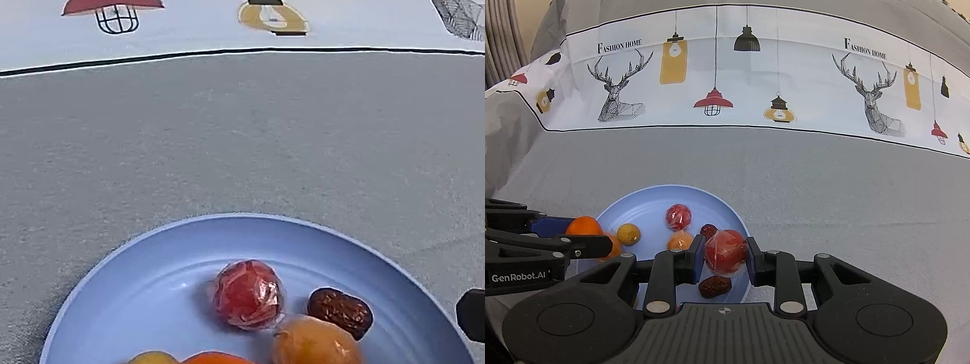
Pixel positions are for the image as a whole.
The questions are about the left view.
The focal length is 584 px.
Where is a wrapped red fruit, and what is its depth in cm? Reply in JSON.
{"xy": [248, 294], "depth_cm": 25.7}
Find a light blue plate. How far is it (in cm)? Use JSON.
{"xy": [161, 269], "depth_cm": 27.2}
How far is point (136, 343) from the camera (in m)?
0.252
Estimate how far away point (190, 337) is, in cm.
26.2
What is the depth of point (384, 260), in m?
0.286
